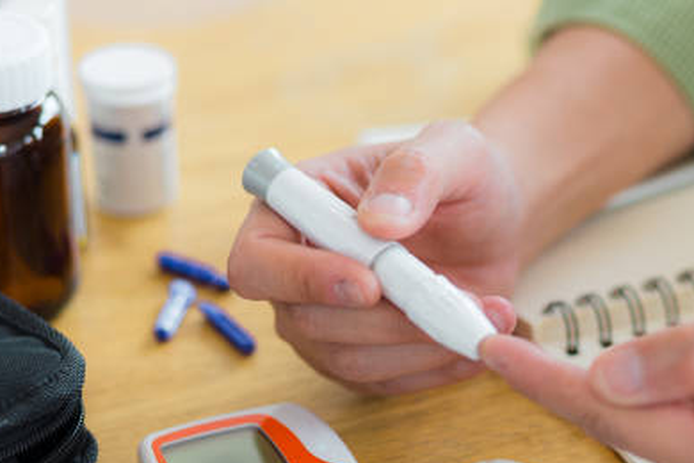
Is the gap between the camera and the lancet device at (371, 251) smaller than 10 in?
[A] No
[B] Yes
[A]
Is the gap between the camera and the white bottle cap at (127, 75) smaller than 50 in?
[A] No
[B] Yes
[B]
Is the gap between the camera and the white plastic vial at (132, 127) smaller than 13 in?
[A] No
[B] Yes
[A]
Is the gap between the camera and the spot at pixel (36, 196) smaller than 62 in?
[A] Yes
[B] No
[A]
